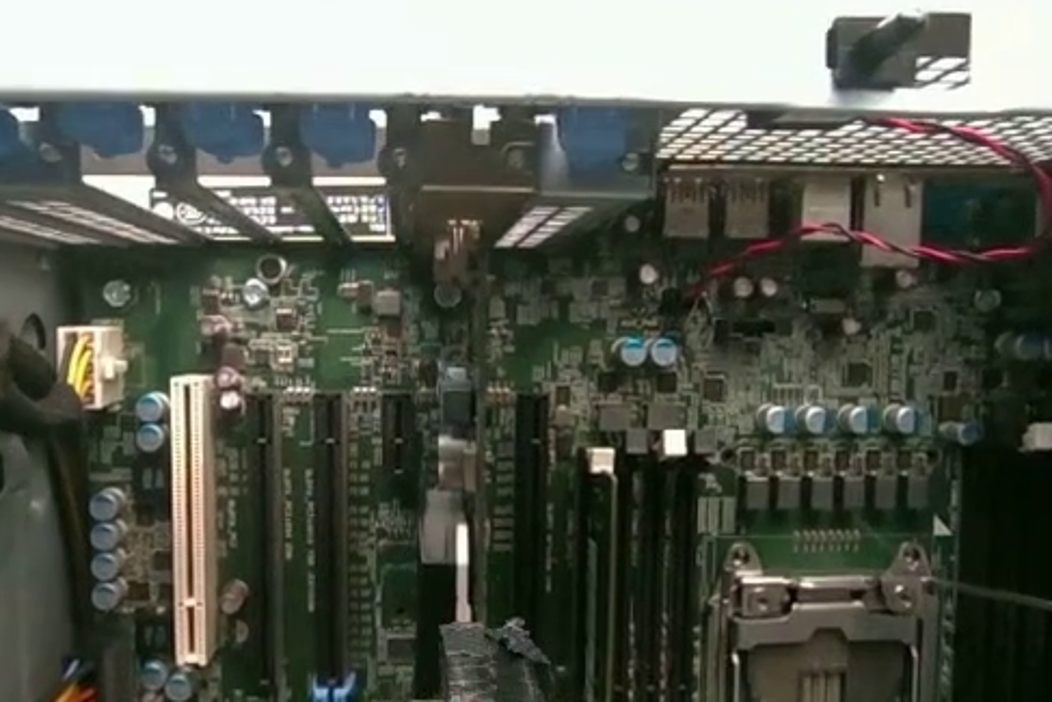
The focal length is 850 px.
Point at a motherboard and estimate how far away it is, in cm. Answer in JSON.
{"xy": [659, 443], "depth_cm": 25.1}
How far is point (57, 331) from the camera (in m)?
0.23
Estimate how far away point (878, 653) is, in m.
0.27
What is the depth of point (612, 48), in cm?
10.9
